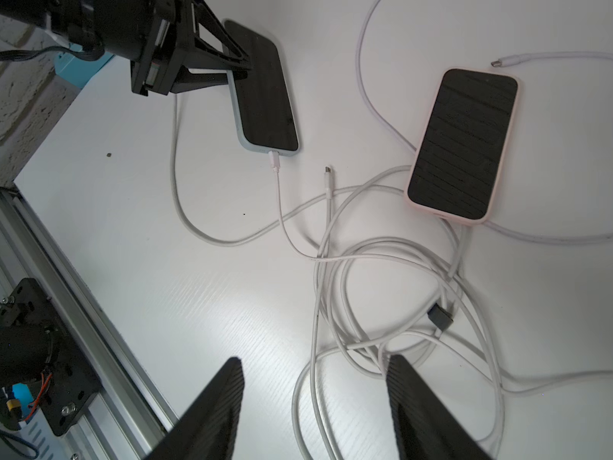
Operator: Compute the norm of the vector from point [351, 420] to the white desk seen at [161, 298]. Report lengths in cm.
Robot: 25.1 cm
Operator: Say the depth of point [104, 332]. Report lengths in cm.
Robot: 34.4 cm
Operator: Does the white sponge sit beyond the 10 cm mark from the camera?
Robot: No white sponge in view, so I can't say.
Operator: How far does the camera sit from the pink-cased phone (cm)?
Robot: 24.9 cm
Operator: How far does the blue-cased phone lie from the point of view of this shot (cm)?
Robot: 30.4 cm
